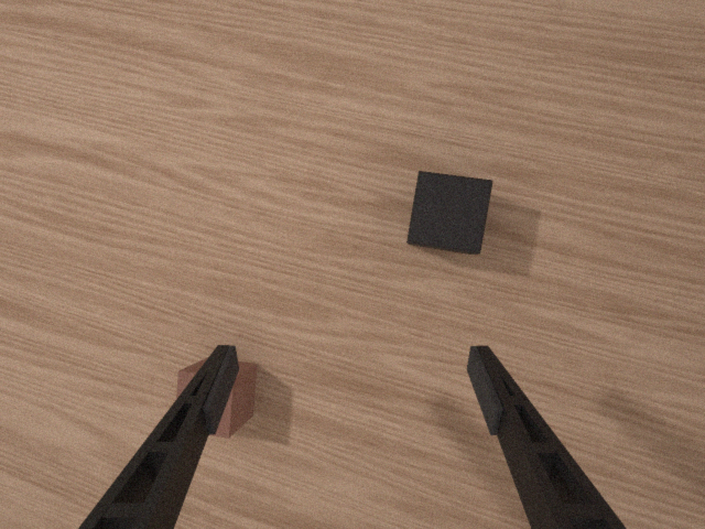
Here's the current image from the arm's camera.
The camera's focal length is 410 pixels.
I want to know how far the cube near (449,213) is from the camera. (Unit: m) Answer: 0.18 meters
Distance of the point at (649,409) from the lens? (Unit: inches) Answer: 8 inches
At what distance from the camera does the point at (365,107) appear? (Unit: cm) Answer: 22 centimeters
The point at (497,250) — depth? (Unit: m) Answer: 0.21 meters
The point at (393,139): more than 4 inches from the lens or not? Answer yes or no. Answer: Yes
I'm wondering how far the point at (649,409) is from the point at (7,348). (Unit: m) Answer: 0.37 meters
